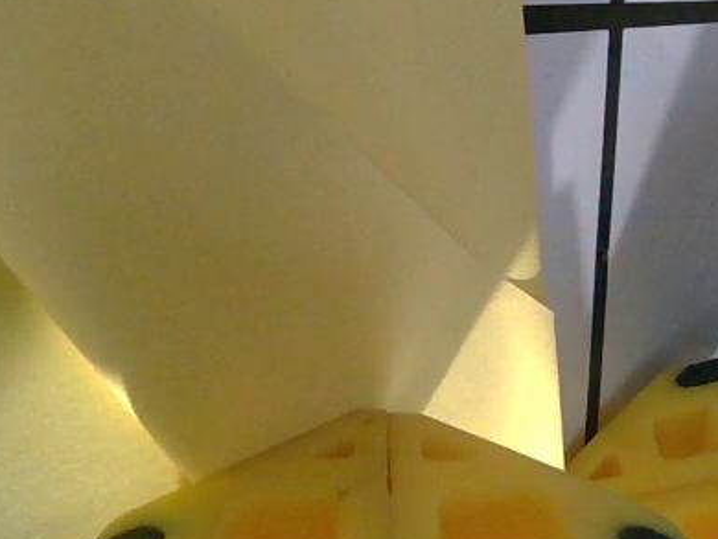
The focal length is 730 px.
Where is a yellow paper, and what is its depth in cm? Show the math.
Location: (218, 249)
Opposite edges: (55, 318), (273, 76)
Span in the image = √((273 - 55)² + (318 - 76)²) = 326 px
Actual span ≈ 3.1 cm
Distance = focal length · actual span / span in the image = 730 · 3.1 / 326 = 6.9 cm
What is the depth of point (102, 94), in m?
0.063
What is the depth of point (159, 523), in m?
0.066
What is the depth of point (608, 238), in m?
0.124
